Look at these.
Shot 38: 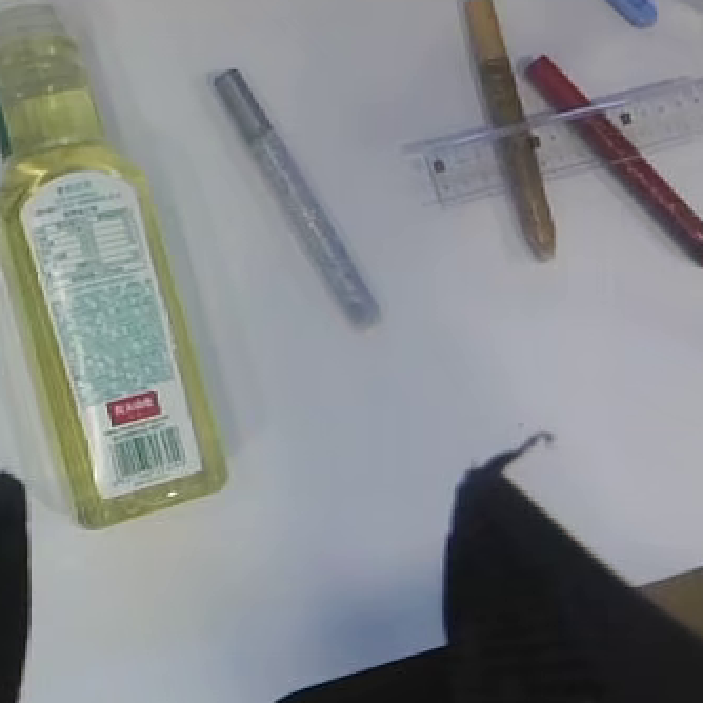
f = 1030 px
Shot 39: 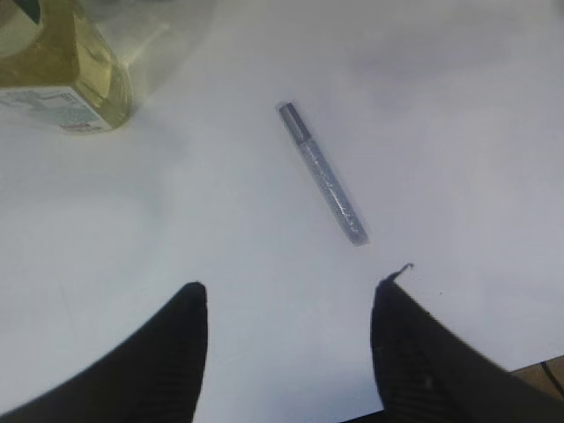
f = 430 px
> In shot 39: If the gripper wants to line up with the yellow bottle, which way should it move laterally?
left
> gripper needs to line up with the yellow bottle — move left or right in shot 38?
left
